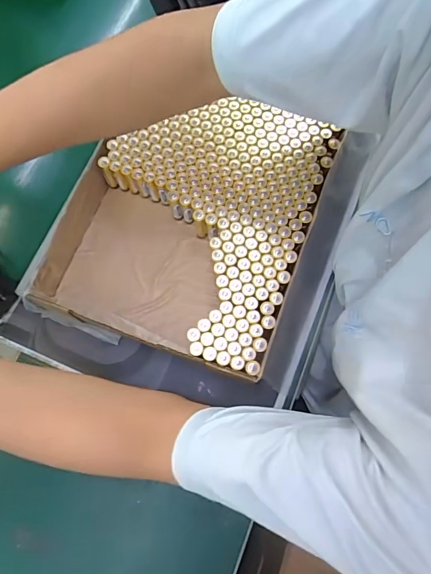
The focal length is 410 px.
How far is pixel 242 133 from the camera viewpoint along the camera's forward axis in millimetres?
466

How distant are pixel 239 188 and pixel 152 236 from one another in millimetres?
121

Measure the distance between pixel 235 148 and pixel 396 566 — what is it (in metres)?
0.401

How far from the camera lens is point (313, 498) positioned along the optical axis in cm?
25.7

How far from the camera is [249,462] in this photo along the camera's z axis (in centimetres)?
28.8

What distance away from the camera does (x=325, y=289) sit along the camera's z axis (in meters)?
0.458

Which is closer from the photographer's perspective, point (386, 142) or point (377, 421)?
point (377, 421)

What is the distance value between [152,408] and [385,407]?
0.197 metres

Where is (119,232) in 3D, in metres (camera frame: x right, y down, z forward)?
(-0.116, -0.066, 0.489)

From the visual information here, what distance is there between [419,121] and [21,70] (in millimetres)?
895

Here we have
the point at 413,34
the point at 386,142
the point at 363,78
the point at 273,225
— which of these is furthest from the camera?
the point at 273,225

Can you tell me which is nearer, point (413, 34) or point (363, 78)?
point (413, 34)

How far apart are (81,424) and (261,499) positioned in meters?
0.159

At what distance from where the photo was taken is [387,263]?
13.66 inches

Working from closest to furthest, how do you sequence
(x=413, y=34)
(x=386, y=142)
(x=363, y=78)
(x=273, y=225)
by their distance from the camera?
1. (x=413, y=34)
2. (x=363, y=78)
3. (x=386, y=142)
4. (x=273, y=225)

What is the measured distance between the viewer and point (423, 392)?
0.251 meters

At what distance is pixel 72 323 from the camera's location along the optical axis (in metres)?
0.452

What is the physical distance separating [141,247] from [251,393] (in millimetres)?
213

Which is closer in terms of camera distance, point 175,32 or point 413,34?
point 413,34

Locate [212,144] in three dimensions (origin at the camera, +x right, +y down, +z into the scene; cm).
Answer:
(-0.4, -16.4, 46.5)

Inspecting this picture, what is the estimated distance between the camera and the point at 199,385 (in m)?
0.435

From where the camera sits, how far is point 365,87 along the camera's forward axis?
29.7 cm

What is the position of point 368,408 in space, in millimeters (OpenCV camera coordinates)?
(104, 83, 275)
